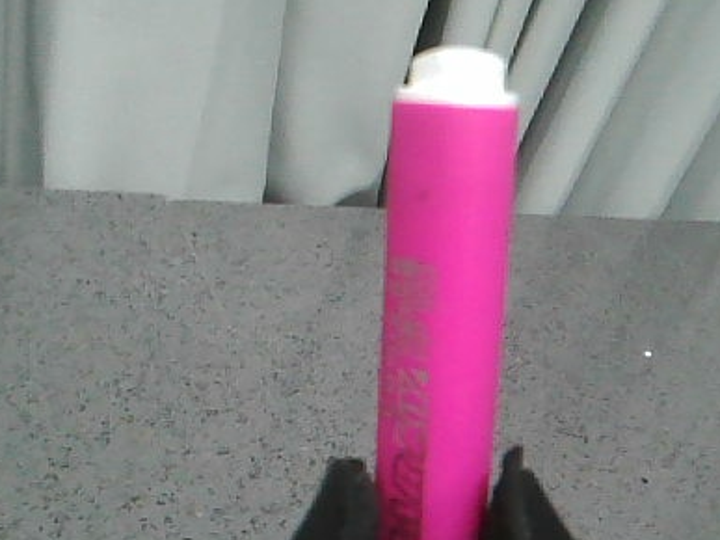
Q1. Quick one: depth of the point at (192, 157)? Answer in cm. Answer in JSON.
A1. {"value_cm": 52.3}

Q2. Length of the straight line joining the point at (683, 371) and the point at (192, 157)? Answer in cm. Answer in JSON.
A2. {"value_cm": 32.6}

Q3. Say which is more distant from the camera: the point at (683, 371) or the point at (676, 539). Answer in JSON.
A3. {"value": "point at (683, 371)"}

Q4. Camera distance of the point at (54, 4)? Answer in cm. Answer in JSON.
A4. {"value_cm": 46.2}

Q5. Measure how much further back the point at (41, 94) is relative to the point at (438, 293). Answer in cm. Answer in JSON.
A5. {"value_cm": 39.4}

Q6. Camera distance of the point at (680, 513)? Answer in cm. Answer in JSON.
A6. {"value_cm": 45.0}

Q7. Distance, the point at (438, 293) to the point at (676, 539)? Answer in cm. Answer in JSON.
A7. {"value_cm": 39.0}

